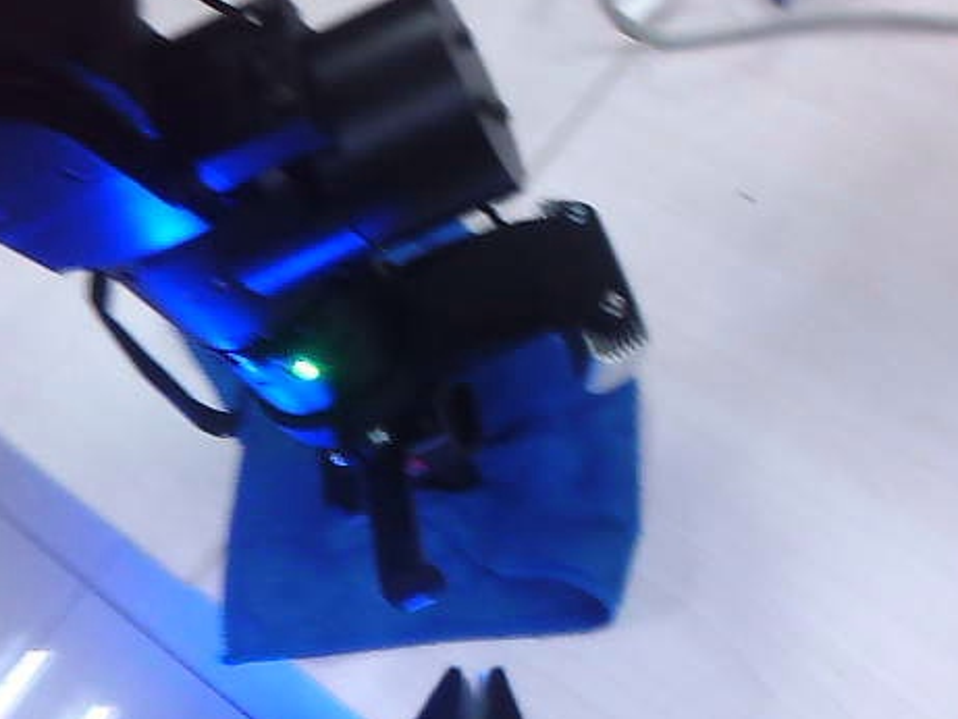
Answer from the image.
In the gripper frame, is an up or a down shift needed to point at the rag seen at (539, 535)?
down
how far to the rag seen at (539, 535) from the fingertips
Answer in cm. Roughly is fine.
29
